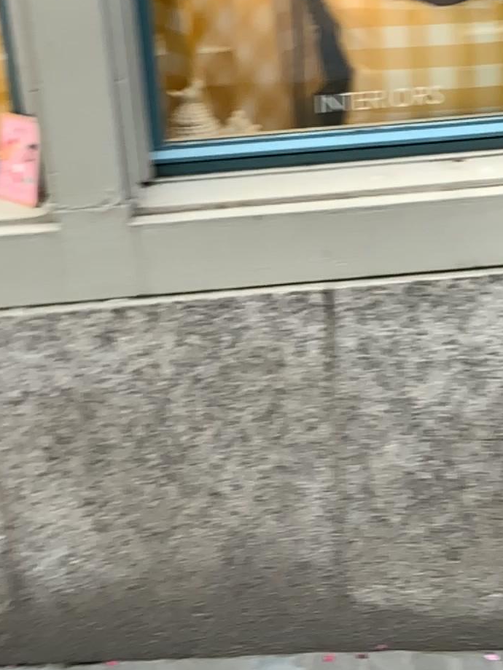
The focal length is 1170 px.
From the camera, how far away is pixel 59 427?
212cm

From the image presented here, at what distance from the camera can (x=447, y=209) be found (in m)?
2.01

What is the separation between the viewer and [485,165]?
2.07 metres

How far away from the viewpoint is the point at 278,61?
7.66ft

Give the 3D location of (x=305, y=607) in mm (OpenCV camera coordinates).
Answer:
(105, 526, 2300)

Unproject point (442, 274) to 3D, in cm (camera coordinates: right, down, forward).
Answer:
(33, -11, 204)

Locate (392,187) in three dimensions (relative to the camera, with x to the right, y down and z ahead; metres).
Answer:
(0.25, -0.26, 2.03)

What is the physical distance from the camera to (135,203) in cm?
198

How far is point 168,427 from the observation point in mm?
2126

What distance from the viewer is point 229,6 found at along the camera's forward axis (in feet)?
7.31

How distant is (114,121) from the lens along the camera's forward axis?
74.6 inches

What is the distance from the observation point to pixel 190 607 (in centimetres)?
229
